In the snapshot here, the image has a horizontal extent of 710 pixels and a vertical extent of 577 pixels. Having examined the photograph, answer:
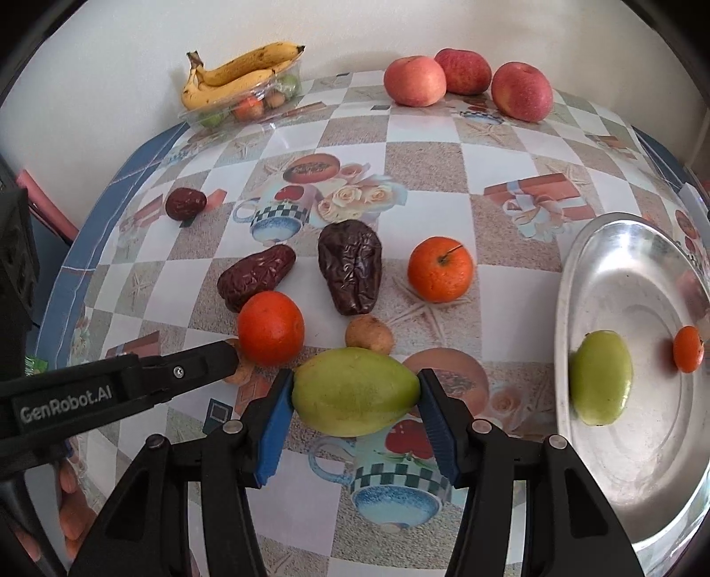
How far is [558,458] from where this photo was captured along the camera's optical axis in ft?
0.17

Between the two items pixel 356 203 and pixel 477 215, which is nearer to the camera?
pixel 477 215

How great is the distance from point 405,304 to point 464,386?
0.06m

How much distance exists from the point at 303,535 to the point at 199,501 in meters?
0.07

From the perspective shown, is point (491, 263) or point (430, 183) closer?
point (491, 263)

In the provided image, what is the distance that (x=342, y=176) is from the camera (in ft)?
0.68

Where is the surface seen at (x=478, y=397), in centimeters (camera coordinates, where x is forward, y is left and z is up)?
(12.7, -6.5, -4.9)

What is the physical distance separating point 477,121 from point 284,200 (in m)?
0.21

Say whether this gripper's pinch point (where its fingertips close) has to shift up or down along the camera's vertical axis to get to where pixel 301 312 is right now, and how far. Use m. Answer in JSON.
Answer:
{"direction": "up", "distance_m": 0.032}

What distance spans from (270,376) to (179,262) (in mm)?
146

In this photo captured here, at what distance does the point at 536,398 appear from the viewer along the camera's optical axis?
119mm

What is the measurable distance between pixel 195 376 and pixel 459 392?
0.13m

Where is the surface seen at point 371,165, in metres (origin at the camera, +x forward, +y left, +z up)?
(0.206, -0.014, 0.116)

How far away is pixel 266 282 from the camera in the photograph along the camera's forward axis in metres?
0.16

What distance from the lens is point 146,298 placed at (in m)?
0.20

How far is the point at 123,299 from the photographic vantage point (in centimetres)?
20.8

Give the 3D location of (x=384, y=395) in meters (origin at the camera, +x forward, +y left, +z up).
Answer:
(0.098, -0.012, -0.034)

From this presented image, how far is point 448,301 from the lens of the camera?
0.457 ft

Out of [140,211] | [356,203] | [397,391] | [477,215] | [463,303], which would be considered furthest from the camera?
[140,211]

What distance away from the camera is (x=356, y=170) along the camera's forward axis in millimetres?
206

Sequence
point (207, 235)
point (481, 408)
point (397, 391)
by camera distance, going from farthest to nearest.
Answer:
1. point (207, 235)
2. point (481, 408)
3. point (397, 391)

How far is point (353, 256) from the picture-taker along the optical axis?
144 mm

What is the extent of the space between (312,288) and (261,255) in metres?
0.04

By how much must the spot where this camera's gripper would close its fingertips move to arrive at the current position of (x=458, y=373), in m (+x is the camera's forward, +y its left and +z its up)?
(0.005, -0.054, 0.000)

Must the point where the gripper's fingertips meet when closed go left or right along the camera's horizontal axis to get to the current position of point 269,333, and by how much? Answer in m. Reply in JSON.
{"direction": "left", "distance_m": 0.043}

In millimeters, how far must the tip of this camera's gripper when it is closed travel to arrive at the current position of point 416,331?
44

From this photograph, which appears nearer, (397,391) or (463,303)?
(397,391)
